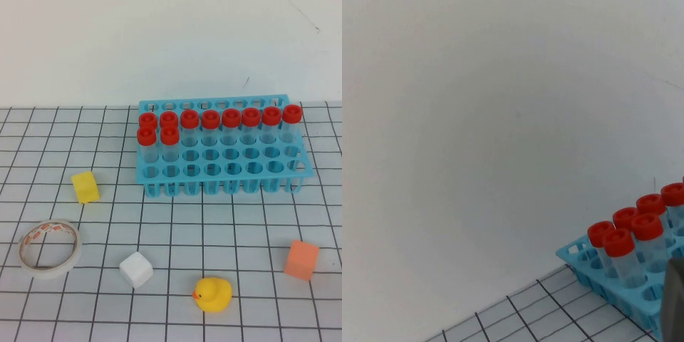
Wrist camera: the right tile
<question>distance from camera to the rack at pixel 583,262?
A. 56.1 centimetres B. 87.0 centimetres</question>
<answer>A.</answer>
<question>distance camera the point at 583,171
A. 65.9 centimetres B. 33.5 centimetres</question>
<answer>A.</answer>
<question>Which is the more distant of the point at 640,44 and the point at 346,57?
A. the point at 346,57 B. the point at 640,44</question>
<answer>B.</answer>
<question>More than 30 centimetres between the camera and the point at 528,32?
A. No B. Yes</question>
<answer>B.</answer>
<question>What's the depth of the point at 432,249 in this frame?
A. 61.3 centimetres B. 130.2 centimetres</question>
<answer>A.</answer>
<question>distance camera the point at 437,323
A. 63.3 centimetres B. 113.3 centimetres C. 203.0 centimetres D. 35.3 centimetres</question>
<answer>A.</answer>
<question>camera to the point at 613,246 distance pls
A. 26.5 centimetres B. 77.0 centimetres C. 45.2 centimetres</question>
<answer>C.</answer>
<question>I need the actual distance from the rack at pixel 583,262 to the point at 432,249, not the on-screen one.
A. 20.0 centimetres B. 2.2 centimetres C. 9.5 centimetres D. 4.5 centimetres</question>
<answer>A.</answer>
